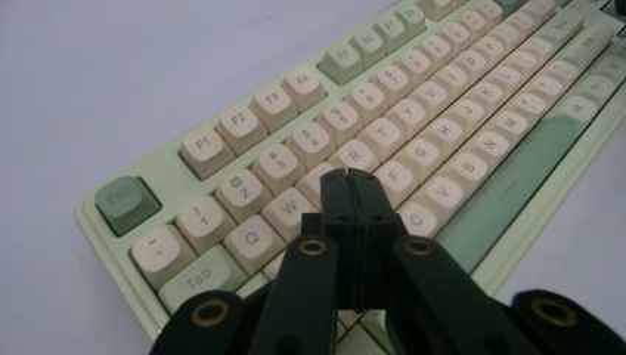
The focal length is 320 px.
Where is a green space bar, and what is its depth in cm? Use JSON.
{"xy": [468, 235], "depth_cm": 12.7}
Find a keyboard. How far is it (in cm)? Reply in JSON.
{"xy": [455, 99], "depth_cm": 17.1}
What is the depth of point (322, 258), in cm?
6.5
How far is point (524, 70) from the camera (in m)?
0.177
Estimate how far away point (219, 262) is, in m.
0.116
